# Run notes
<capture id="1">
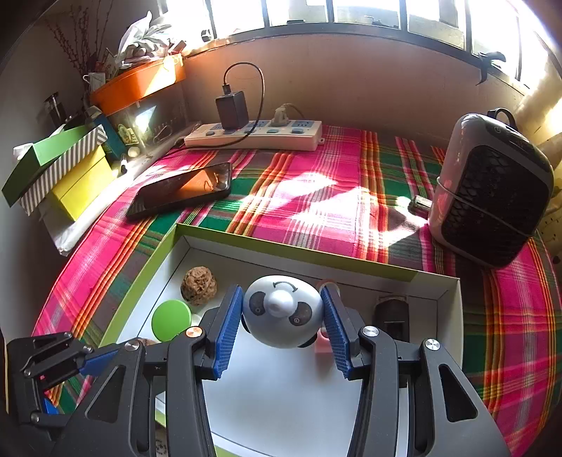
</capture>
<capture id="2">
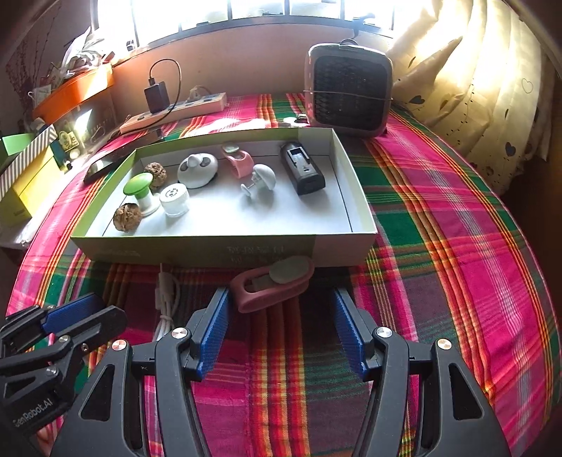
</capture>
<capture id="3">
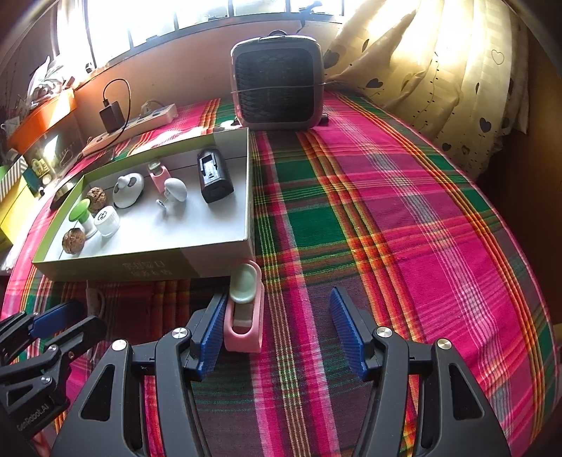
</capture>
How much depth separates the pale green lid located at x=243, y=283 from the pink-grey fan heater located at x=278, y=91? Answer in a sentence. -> The difference in camera distance, the pink-grey fan heater located at x=278, y=91 minus the pale green lid located at x=243, y=283, is 0.109 metres.
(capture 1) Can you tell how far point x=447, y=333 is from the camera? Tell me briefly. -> The depth of point x=447, y=333 is 0.107 metres.
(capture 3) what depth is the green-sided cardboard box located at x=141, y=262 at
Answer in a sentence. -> The depth at the green-sided cardboard box located at x=141, y=262 is 0.114 metres.
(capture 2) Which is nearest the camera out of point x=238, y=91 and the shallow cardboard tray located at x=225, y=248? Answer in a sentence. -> Depth-wise, of point x=238, y=91 and the shallow cardboard tray located at x=225, y=248, the nearer is the shallow cardboard tray located at x=225, y=248.
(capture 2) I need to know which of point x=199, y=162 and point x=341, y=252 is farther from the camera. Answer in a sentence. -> Of point x=199, y=162 and point x=341, y=252, the one sitting further away is point x=199, y=162.
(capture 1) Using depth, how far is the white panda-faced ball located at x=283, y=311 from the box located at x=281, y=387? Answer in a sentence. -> Measured point to point, the white panda-faced ball located at x=283, y=311 and the box located at x=281, y=387 are 0.067 metres apart.
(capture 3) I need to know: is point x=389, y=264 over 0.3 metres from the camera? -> No
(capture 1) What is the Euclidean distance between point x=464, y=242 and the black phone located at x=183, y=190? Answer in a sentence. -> The distance separating point x=464, y=242 and the black phone located at x=183, y=190 is roughly 0.326 metres.
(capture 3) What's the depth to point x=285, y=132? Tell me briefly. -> Point x=285, y=132 lies at roughly 0.266 metres from the camera.
